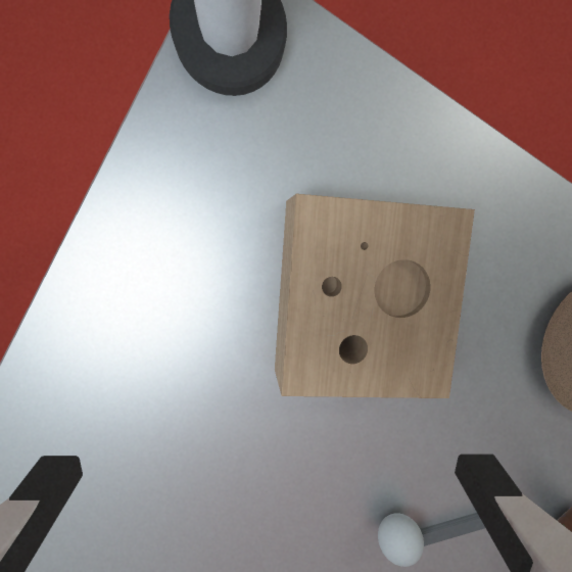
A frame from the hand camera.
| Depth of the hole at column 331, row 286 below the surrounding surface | 15 mm |
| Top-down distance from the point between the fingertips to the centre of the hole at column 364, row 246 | 102 mm |
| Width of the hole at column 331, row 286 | 16 mm |
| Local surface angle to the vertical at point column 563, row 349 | 90 degrees |
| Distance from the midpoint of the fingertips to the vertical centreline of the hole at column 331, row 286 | 66 mm |
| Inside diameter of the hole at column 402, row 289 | 46 mm |
